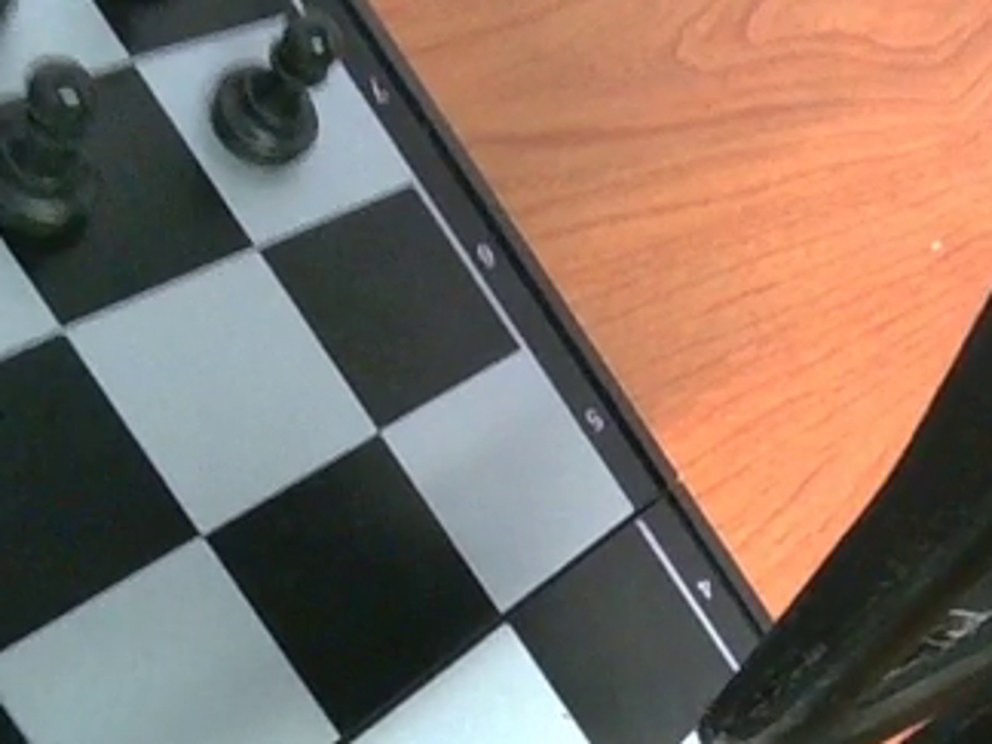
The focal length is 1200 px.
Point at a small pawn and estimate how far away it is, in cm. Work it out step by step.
Pixel: (261, 105)
Edges: (253, 160), (293, 18)
Apparent size = √((293 - 253)² + (160 - 18)²) = 148 px
Real size ≈ 2.1 cm
Depth = focal length · real size / apparent size = 1200 · 2.1 / 148 = 17.0 cm
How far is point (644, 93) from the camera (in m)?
0.250
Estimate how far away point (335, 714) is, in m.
0.156
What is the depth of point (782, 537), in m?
0.234
